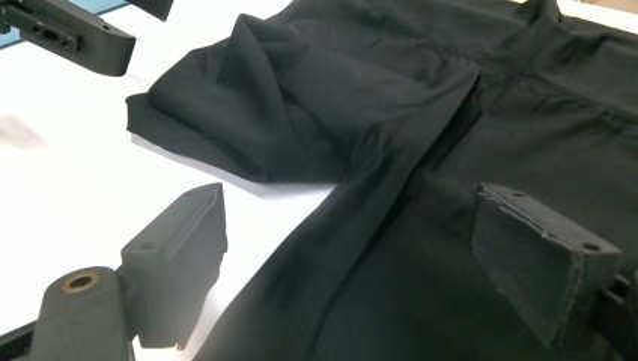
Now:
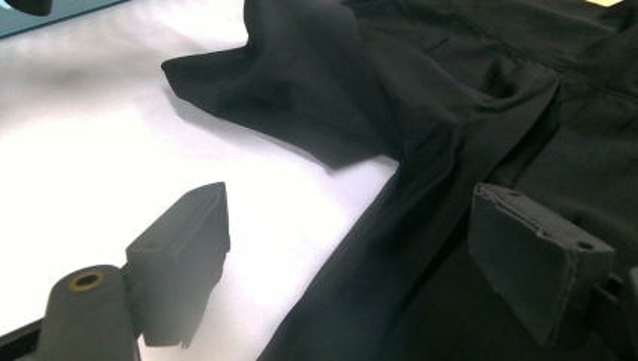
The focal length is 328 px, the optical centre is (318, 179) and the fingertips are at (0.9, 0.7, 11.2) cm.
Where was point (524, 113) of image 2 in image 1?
[446, 105]
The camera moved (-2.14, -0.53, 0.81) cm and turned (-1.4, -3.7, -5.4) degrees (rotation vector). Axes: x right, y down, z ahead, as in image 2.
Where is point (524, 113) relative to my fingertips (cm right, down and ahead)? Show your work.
Same point in image 1: (446, 105)
Lens distortion: small
With the camera's turn undone = (446, 105) rotated by (1.4, 3.7, 5.4) degrees = (479, 108)
Shift in x = 479 - 524 = -45 px
Pixels from centre = 479 - 318 = 161 px
Depth = (focal length * move right - pixels from centre * move ahead) / shift = (328 * (-2.14) - 161 * 0.81) / (-45) = (-701.92 - 130.41) / (-45) = -832.33 / (-45) = 18.5 cm
Right of the camera = (x - centre x) * depth / focal length = (524 - 318) * 18.5 / 328 = 11.6 cm
Down from the camera = (y - centre y) * depth / focal length = (113 - 179) * 18.5 / 328 = -3.7 cm
From the fingertips = (right, down, depth) - fingertips = (11.6, -3.7, 18.5) - (0.9, 0.7, 11.2) = (10.7, -4.4, 7.3) cm
If I closed now, would that point be between the fingertips? no
